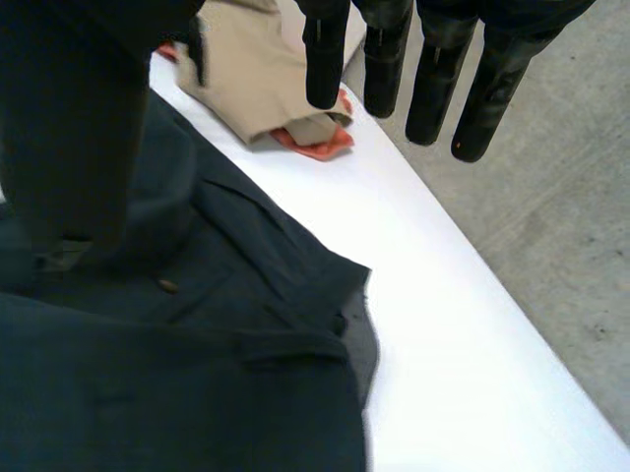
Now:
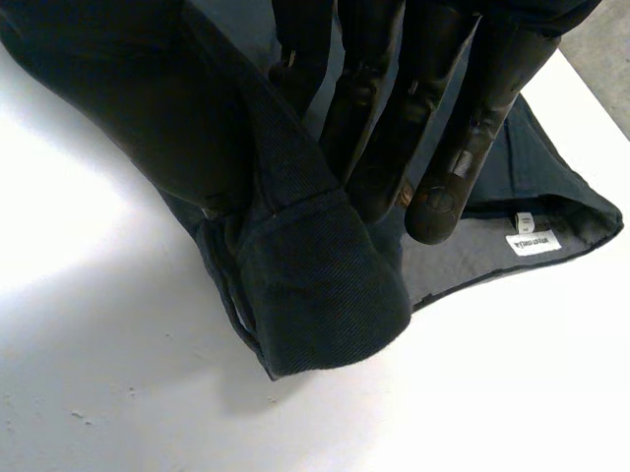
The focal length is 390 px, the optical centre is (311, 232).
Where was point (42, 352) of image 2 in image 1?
out of view
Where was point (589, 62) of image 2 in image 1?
[511, 277]
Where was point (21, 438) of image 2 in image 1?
out of view
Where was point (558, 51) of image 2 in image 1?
[485, 265]
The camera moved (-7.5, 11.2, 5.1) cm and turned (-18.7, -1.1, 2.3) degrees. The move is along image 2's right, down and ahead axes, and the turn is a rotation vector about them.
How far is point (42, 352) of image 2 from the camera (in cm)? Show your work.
Same point in image 1: out of view, so can't triangulate
Depth by eye ≈ 12.8 cm
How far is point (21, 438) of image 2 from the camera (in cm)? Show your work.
Same point in image 1: out of view, so can't triangulate
Depth by eye ≈ 11.7 cm
